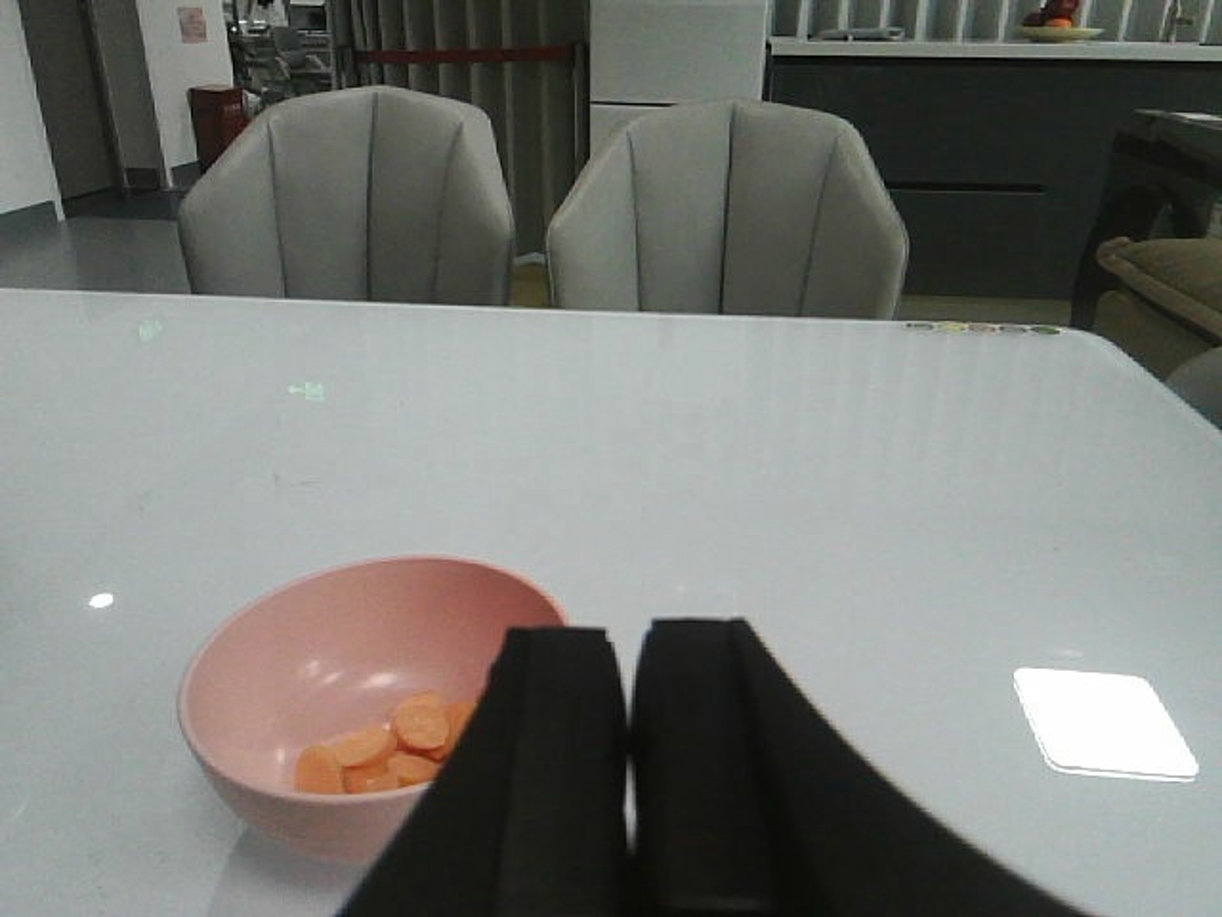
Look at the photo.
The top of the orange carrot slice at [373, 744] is 17 millimetres above the table.
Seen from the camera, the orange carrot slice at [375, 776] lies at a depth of 343 millimetres.
